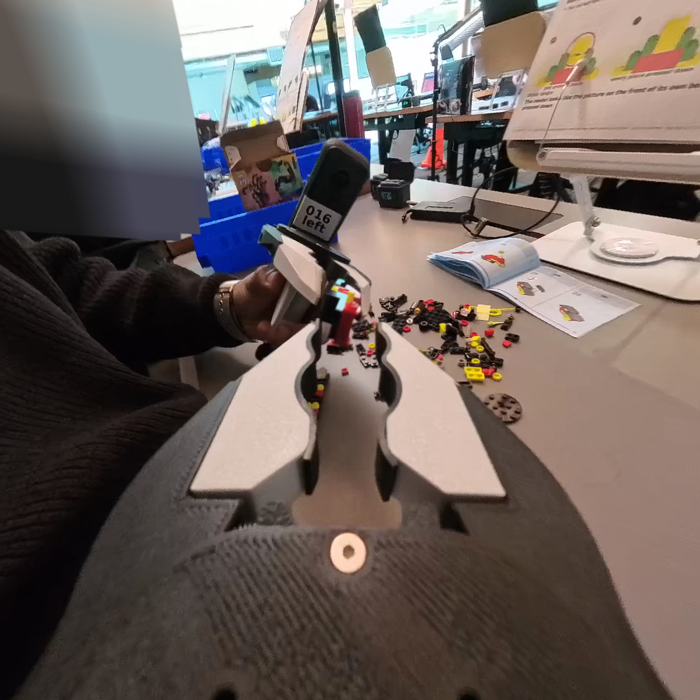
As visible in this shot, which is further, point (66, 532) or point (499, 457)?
point (66, 532)

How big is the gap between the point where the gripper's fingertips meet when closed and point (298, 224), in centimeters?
17.6

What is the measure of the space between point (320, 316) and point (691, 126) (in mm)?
403

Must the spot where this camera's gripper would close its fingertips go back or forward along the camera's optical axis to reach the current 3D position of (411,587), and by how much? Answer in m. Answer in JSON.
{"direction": "back", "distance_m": 0.107}

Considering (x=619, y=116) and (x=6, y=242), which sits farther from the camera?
(x=619, y=116)

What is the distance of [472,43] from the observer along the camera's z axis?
1.63m

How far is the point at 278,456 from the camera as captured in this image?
7.0 centimetres

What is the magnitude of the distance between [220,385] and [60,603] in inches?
8.84

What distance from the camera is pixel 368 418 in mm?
285

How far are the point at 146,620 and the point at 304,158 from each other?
923 mm

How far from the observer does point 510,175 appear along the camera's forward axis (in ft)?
6.84

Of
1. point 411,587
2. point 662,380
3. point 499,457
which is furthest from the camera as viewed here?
point 662,380

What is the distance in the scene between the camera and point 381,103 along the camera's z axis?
9.420 feet

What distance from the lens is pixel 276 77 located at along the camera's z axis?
4783mm

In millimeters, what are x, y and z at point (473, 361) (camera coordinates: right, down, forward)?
(131, 13, 314)

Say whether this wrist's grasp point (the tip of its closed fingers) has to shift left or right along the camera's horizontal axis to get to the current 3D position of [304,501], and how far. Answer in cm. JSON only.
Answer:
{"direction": "left", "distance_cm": 3.6}

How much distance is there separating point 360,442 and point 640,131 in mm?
422

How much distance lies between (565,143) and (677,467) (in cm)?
37.0

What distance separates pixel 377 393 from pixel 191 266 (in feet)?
1.91

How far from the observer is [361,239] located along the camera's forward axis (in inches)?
24.88

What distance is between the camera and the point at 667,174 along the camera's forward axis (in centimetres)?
29.3

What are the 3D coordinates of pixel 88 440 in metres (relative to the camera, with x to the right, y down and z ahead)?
(-0.177, 0.061, 0.198)

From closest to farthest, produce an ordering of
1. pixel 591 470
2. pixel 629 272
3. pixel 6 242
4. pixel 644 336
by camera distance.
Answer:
pixel 591 470 → pixel 6 242 → pixel 644 336 → pixel 629 272

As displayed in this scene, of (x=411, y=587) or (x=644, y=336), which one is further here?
(x=644, y=336)

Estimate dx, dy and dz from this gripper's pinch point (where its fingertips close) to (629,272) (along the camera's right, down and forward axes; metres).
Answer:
(0.368, -0.088, 0.233)

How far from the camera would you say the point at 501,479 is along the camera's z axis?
0.07 metres

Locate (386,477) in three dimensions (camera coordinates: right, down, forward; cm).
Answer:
(1.0, 3.3, 7.6)
